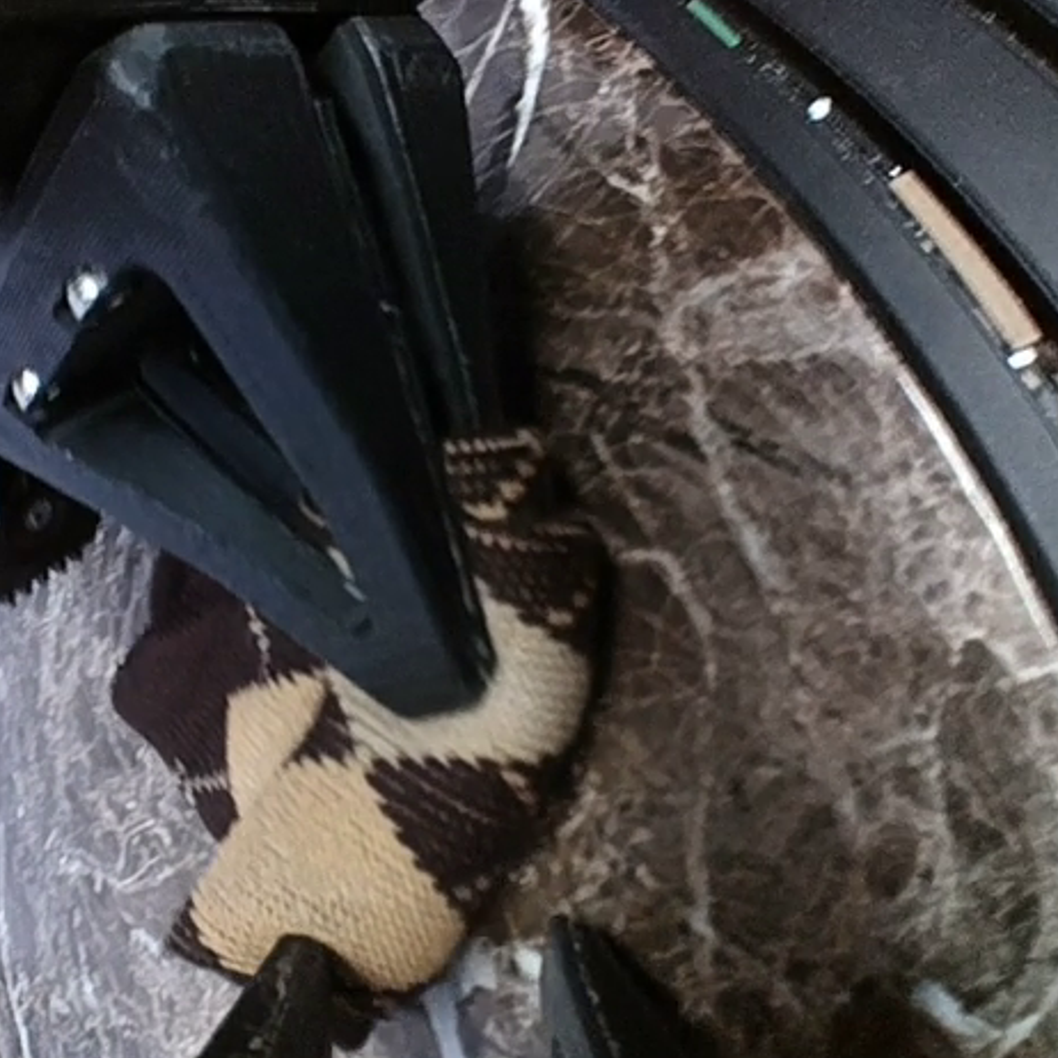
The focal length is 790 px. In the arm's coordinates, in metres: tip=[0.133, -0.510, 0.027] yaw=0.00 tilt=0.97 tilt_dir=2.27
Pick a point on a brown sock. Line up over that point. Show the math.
Brown sock: pixel (369, 827)
Going straight down, the gripper lands at: (435, 955)
Offset right in the image ≈ -0.006 m
Offset up in the image ≈ 0.017 m
Image right, in the arm's axes = (cos(yaw), sin(yaw)) = (cos(0.00), sin(0.00)) = (1.000, 0.000)
Image up, in the arm's axes = (-sin(yaw), cos(yaw)) = (0.000, 1.000)
Move = offset right × image right + offset up × image up = -0.006 × (1.000, 0.000) + 0.017 × (0.000, 1.000) = (-0.006, 0.017) m
Goal = tip + move = (0.133, -0.510) + (-0.006, 0.017) = (0.127, -0.493) m
Length of the move = √((-0.006)² + 0.017²) = 0.018 m
Lined up before the move (within 0.02 m)? 0.018 < 0.02, so yes
